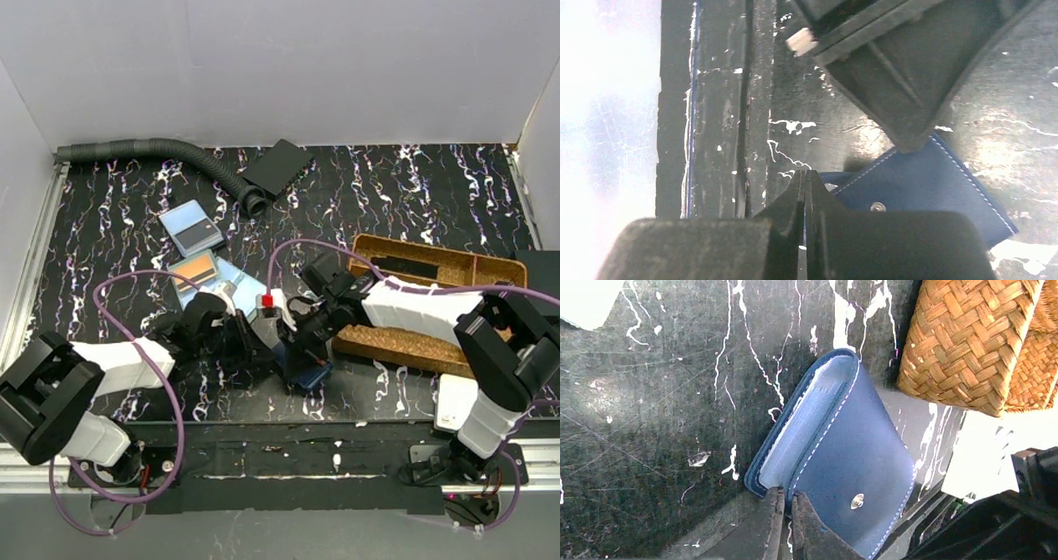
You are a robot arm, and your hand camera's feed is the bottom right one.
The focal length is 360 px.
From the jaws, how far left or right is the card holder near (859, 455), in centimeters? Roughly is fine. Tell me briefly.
Just about 3 cm right.
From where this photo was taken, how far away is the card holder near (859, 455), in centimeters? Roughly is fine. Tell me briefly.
I'd say 16 cm.
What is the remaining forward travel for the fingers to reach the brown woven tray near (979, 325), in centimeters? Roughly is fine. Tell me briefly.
Something like 9 cm.
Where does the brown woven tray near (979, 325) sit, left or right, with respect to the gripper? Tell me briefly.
Right, I think.
